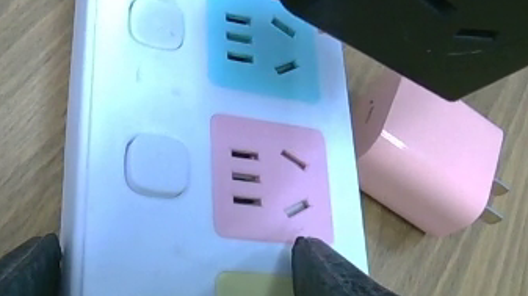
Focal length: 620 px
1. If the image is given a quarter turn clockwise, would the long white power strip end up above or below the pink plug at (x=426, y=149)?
Above
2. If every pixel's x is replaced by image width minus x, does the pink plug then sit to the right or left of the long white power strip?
Left
